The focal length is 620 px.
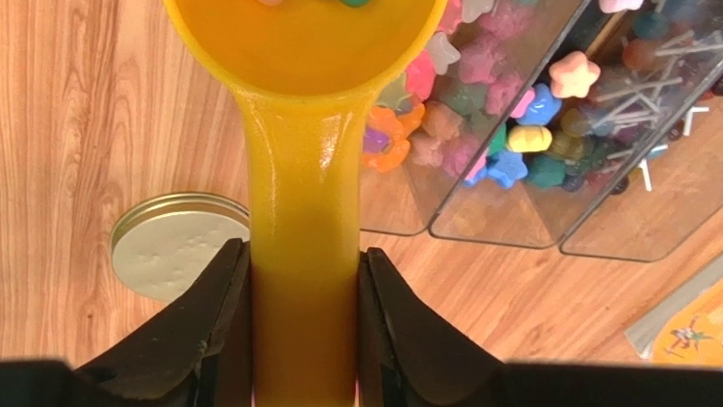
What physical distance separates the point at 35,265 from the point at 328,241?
28.6 centimetres

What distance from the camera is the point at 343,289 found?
0.386 feet

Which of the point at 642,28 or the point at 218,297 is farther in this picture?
the point at 642,28

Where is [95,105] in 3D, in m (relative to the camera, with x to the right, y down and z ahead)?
(-0.120, -0.044, 0.270)

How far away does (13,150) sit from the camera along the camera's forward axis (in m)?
0.278

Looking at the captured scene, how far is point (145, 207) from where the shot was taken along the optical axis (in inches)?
12.62

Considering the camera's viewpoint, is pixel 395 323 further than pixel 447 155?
No

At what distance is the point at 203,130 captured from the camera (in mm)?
296

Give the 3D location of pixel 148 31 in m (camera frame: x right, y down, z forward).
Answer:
(-0.089, -0.072, 0.250)

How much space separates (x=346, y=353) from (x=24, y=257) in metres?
0.279

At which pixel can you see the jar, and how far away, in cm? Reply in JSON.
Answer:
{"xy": [174, 242], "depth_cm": 33.3}

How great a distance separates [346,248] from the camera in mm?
117

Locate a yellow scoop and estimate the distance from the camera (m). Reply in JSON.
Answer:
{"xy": [305, 21], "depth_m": 0.108}

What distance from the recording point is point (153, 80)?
0.268 meters

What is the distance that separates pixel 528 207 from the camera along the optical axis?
34.6 centimetres

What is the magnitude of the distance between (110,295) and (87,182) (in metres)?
0.098

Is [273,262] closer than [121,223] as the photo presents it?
Yes

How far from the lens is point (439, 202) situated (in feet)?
0.936

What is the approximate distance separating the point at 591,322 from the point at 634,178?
200mm
